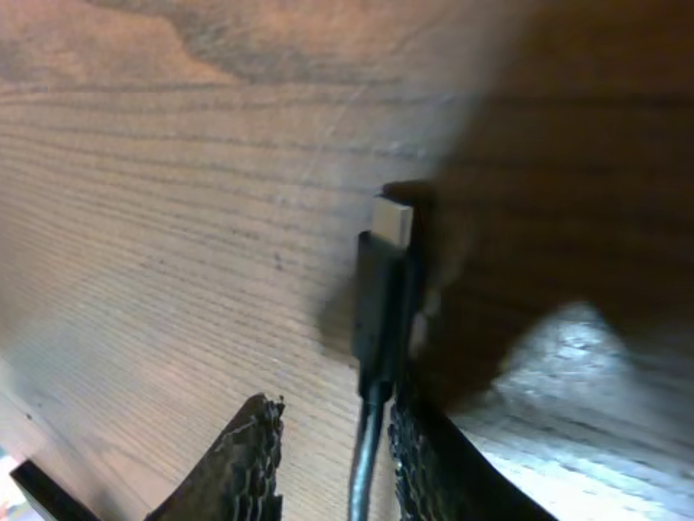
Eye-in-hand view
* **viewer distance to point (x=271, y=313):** 10.6 cm
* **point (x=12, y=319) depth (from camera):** 23.5 cm
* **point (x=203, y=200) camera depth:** 9.9 cm
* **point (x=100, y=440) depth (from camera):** 25.5 cm
